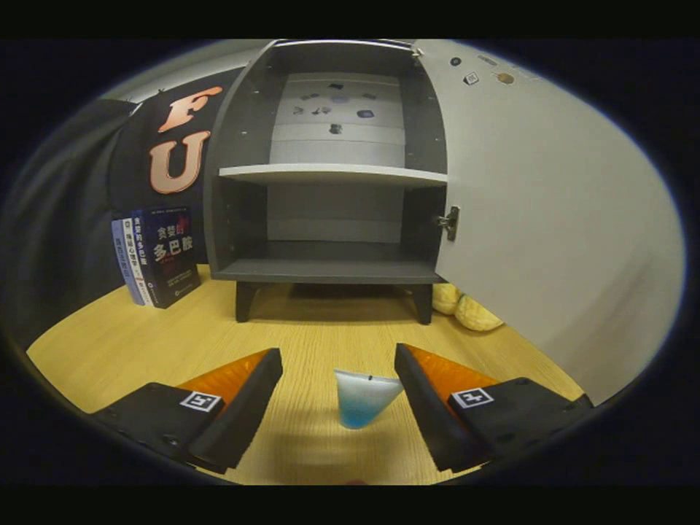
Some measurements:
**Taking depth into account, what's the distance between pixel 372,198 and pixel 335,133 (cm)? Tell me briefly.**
~24.9 cm

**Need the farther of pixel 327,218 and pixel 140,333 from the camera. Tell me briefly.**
That would be pixel 327,218.

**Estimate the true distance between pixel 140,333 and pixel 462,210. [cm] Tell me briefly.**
I get 60.9 cm.

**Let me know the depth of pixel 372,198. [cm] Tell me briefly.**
The depth is 65.4 cm.

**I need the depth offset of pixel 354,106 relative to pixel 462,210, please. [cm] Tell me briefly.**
It's 24.3 cm deeper.

